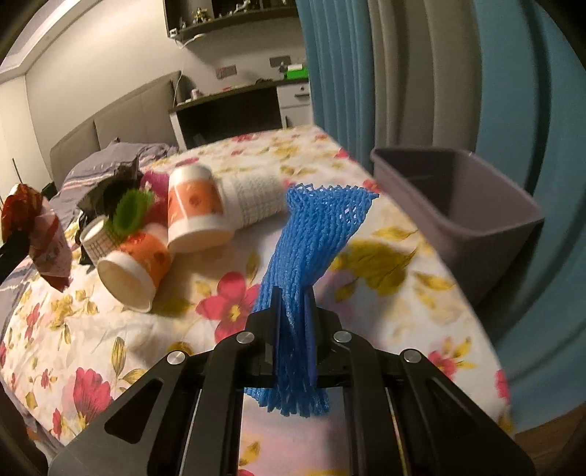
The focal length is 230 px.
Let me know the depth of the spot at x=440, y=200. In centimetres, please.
38.3 cm from the camera.

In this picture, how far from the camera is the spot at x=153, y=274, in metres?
It's roughly 0.183 m from the lens.

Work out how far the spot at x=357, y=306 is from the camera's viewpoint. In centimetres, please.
Around 17.2 cm.

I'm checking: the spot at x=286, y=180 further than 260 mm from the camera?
yes

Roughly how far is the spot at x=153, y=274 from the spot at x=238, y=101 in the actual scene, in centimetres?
approx 155.5 cm

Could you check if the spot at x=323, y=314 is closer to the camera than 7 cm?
no

